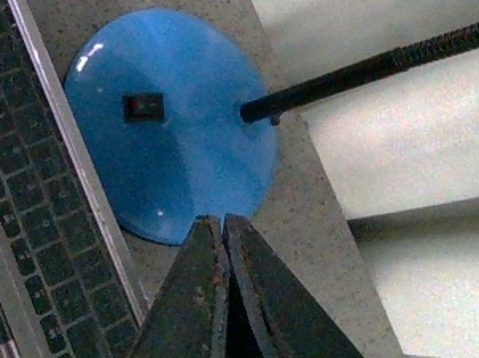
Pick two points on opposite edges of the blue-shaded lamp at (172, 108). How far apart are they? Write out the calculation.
True size: about 12.5 cm
Edges: (134, 13), (216, 215)
Size in pixels = sqrt((216 - 134)^2 + (215 - 13)^2) = 218 px
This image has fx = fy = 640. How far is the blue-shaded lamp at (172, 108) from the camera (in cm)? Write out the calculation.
Depth = focal length * true size / size in pixels = 640 * 12.5 / 218 = 36.7 cm
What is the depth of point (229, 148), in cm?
36.1
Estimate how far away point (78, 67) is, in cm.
34.7
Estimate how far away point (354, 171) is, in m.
0.406
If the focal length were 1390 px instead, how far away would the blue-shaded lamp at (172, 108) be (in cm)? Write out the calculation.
Depth = focal length * true size / size in pixels = 1390 * 12.5 / 218 = 79.7 cm
